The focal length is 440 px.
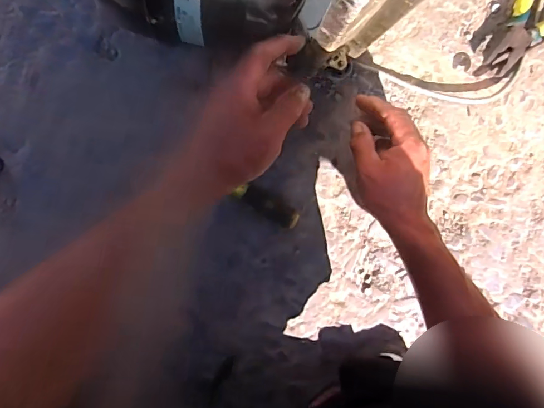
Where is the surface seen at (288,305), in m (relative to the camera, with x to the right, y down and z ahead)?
(0.024, 0.129, 0.582)

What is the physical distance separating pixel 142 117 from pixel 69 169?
11.2 centimetres

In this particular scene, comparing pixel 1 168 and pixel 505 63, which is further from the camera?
pixel 1 168

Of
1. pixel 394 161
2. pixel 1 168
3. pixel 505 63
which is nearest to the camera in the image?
pixel 394 161

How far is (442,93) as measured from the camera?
20.77 inches

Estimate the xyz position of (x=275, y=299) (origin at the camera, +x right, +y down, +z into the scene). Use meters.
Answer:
(0.007, 0.121, 0.580)

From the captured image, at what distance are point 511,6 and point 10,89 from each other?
63.4cm

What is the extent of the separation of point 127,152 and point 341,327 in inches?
13.85

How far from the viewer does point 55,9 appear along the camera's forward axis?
52.2cm

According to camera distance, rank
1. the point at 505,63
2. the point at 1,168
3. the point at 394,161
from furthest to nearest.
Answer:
1. the point at 1,168
2. the point at 505,63
3. the point at 394,161

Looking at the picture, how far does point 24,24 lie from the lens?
52.7 centimetres

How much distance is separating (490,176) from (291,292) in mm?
301

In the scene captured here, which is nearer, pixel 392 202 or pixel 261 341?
pixel 392 202

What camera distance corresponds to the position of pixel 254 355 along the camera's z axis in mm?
587

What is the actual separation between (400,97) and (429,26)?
95mm

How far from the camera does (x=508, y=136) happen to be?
1.773 feet

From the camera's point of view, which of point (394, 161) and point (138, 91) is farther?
point (138, 91)

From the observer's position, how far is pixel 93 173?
547mm

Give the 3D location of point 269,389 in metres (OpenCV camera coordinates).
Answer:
(-0.001, 0.238, 0.595)

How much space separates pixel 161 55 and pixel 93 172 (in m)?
0.165

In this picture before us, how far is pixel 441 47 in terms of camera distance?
522mm

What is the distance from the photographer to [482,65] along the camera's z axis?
52.2 cm

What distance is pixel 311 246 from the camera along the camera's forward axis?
0.566m
